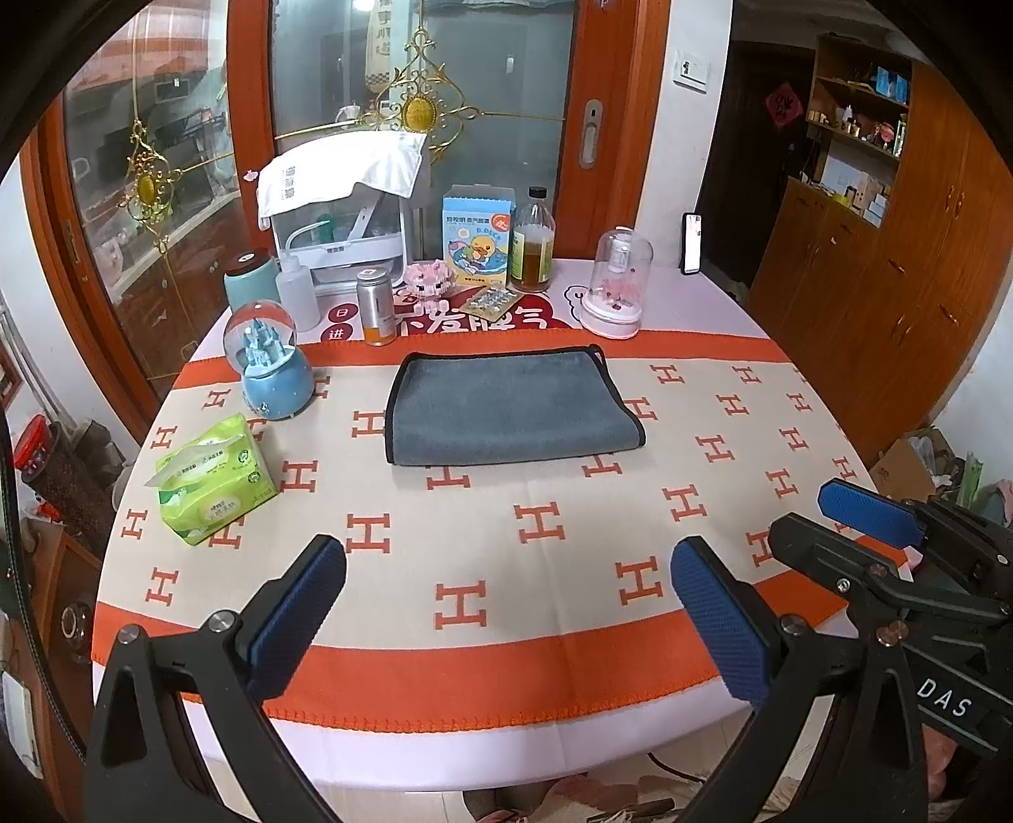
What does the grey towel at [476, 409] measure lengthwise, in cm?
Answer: 29.6 centimetres end to end.
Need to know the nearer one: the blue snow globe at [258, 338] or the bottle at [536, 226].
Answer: The closer one is the blue snow globe.
